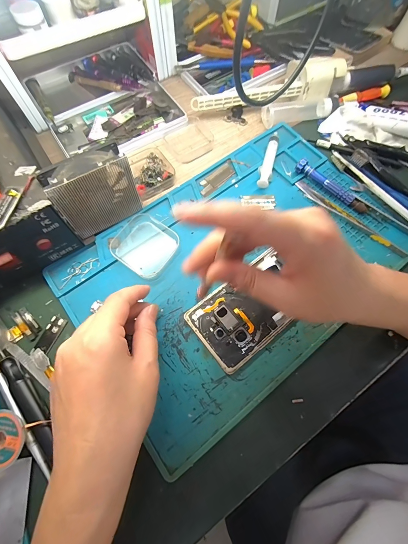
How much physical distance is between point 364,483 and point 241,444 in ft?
0.722

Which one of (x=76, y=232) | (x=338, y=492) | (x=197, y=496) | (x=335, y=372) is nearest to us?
(x=197, y=496)

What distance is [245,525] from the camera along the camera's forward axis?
376 mm

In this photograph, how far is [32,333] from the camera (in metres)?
0.264

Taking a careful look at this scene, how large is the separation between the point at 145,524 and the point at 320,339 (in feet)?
0.733

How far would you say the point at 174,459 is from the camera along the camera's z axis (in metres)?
0.224

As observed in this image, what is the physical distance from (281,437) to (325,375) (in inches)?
2.81

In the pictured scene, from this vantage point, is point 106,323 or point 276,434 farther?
point 276,434

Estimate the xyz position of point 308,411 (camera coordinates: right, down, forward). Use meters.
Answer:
(0.099, 0.132, 0.240)

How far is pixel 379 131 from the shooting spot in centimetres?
36.0

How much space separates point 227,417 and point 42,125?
439 millimetres

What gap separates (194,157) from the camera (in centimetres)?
35.8

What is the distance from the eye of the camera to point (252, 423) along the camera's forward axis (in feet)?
0.769

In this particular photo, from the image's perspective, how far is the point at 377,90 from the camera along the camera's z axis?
0.392 m

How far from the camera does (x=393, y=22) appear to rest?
435mm

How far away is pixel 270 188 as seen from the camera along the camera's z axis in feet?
1.088

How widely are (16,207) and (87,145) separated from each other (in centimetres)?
19.0

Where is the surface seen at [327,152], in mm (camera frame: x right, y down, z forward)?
(171, -165, 353)

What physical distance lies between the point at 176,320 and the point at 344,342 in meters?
0.174

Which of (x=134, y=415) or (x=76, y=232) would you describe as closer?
(x=134, y=415)

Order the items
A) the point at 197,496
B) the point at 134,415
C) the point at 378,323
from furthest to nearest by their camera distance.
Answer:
the point at 197,496
the point at 378,323
the point at 134,415

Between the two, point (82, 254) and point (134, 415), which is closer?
point (134, 415)

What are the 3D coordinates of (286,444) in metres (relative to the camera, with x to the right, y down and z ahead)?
(0.075, 0.155, 0.229)
